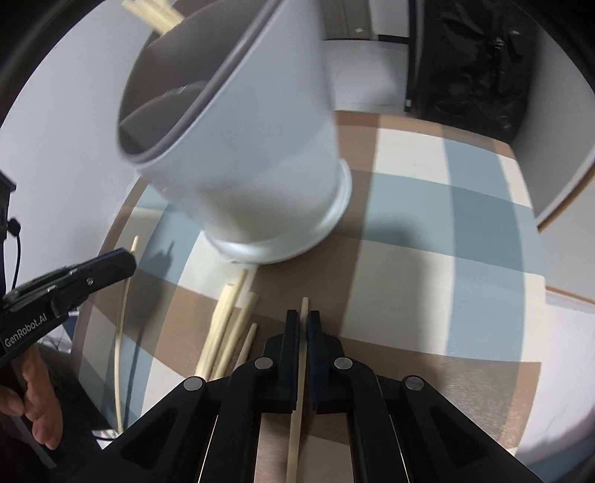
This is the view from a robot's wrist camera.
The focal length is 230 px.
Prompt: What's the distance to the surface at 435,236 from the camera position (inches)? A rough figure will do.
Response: Roughly 5 inches from the viewpoint.

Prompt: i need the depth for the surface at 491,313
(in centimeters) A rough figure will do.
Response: Estimated at 11 centimeters.

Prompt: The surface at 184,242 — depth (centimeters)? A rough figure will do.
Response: Depth: 18 centimeters.

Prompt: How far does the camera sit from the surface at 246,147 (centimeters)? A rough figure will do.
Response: 7 centimeters or so.

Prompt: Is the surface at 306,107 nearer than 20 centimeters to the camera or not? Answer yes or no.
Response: Yes.

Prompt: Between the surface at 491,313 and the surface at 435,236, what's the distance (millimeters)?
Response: Estimated: 66 millimeters.

